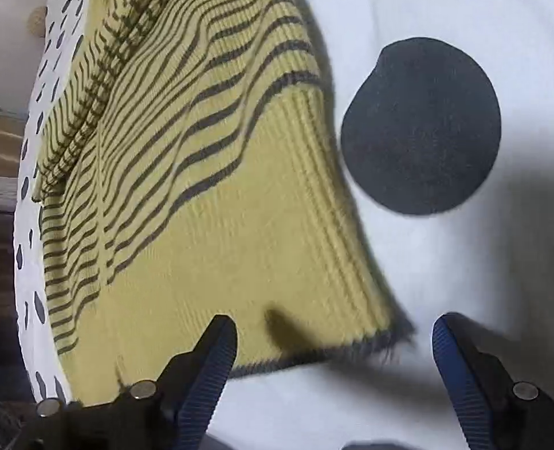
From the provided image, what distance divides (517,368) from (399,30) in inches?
5.29

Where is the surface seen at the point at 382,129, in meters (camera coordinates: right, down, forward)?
(0.039, -0.036, 0.124)

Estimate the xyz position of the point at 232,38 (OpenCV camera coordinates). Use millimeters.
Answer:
(-30, -110, 188)

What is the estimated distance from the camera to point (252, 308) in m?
0.155

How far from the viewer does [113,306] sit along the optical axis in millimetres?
274

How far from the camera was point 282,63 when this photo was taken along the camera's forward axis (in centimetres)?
14.5

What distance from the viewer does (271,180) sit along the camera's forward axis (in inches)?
5.89

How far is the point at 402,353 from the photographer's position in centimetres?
11.7

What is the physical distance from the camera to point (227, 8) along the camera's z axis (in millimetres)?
198

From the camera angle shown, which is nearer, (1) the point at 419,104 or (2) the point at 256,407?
(1) the point at 419,104

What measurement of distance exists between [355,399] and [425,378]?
0.110 ft

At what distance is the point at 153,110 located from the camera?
25.2 cm

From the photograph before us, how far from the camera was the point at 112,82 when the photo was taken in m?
0.325

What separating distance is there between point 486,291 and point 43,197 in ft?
1.800

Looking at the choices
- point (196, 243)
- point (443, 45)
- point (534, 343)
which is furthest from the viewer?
point (196, 243)

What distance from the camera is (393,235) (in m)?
0.119

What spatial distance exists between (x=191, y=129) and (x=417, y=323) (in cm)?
16.6

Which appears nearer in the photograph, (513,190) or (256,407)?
(513,190)

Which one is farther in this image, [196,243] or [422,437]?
[196,243]

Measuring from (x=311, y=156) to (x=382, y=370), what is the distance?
88 mm

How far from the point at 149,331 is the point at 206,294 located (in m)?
0.077

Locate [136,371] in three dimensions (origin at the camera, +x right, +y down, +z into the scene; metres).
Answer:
(-0.112, 0.110, 0.241)

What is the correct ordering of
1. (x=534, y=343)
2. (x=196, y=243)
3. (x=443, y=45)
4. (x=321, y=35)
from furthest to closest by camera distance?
(x=196, y=243) > (x=321, y=35) > (x=443, y=45) > (x=534, y=343)
